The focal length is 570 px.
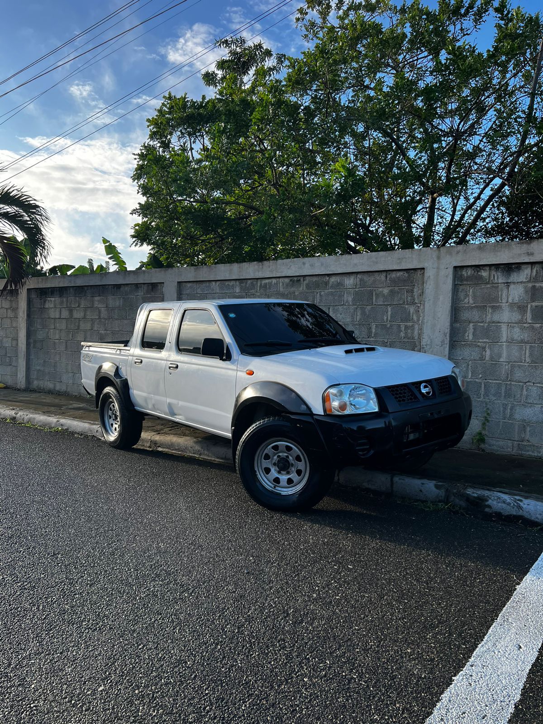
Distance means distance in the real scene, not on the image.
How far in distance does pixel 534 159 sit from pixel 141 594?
14.3m

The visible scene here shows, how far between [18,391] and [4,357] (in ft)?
4.57

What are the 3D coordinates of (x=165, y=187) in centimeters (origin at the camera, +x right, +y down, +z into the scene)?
(-315, -522, 1691)

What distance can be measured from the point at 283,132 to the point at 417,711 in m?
15.0

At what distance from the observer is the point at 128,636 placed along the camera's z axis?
2836mm

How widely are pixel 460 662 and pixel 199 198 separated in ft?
51.8

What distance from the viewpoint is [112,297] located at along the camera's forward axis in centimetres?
1104

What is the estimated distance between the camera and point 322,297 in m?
8.03

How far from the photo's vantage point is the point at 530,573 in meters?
3.52

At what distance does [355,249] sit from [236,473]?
12.4 meters

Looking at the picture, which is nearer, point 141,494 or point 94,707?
point 94,707

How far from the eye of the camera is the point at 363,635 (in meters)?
2.83

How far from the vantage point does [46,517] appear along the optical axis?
4570 mm

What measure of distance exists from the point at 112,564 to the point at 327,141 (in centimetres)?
1356

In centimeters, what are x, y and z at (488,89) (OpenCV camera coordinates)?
(559, -702, 1460)

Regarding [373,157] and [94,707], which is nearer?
[94,707]

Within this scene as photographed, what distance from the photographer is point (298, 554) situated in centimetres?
383

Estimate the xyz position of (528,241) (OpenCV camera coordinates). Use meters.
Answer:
(2.88, -1.35, 6.36)

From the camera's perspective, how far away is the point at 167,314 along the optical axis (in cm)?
652

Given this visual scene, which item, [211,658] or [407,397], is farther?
[407,397]

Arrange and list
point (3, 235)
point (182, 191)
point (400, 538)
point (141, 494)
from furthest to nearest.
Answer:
point (182, 191) > point (3, 235) > point (141, 494) > point (400, 538)

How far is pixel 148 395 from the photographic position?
6520 millimetres

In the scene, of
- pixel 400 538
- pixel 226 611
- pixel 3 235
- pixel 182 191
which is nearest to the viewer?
pixel 226 611
